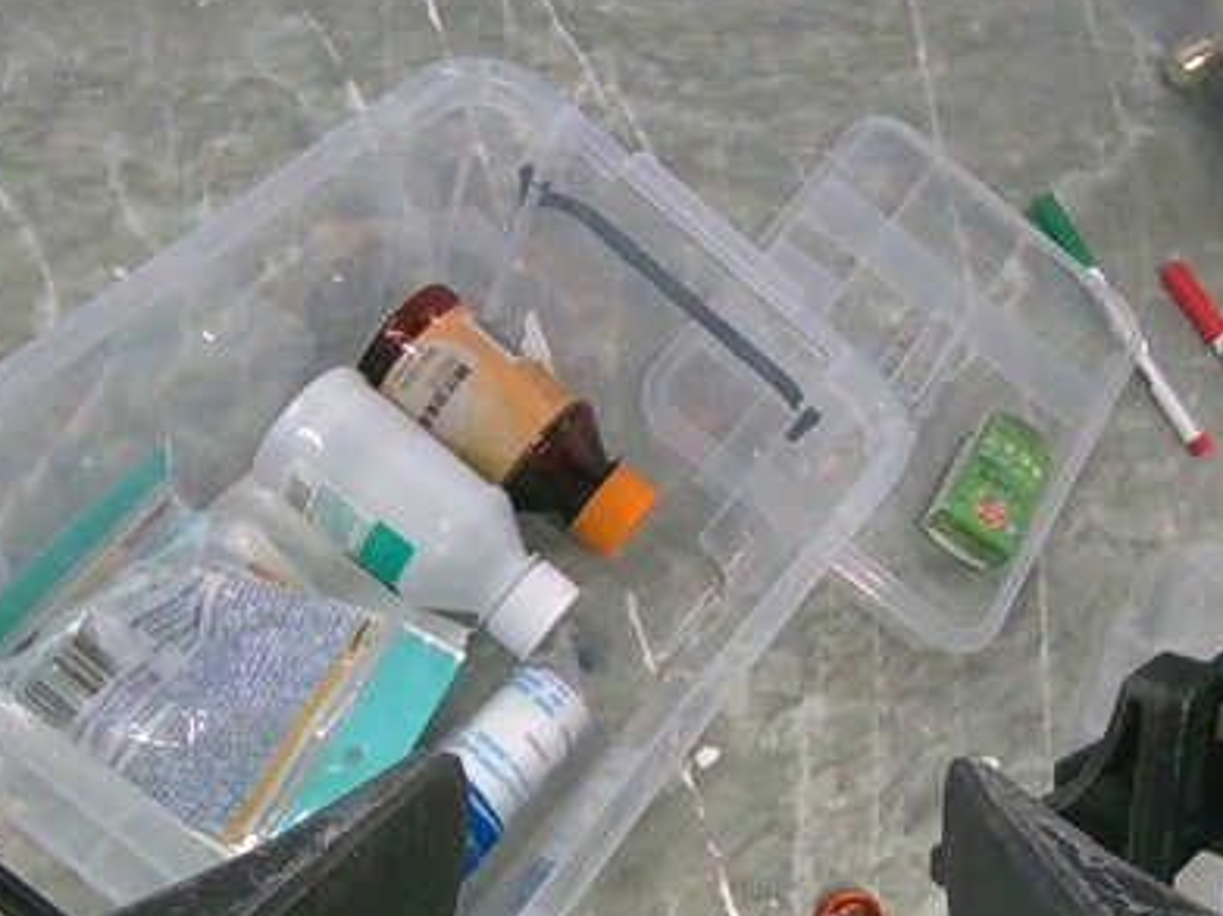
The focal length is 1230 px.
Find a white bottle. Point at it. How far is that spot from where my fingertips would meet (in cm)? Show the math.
Where the fingertips would meet: at (761, 794), depth ≈ 14.9 cm
White bottle: at (348, 458), depth ≈ 36.2 cm
Forward = object depth − fingertip depth = 36.2 − 14.9 = 21.3 cm
Right of the fingertips ≈ -12.0 cm
Down from the fingertips ≈ -7.2 cm
Distance = √(forward² + right² + down²) = √(21.3² + (-12.0)² + (-7.2)²) = 25.5 cm
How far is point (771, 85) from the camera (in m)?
0.538
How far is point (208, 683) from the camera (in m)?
0.318
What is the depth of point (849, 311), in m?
0.509
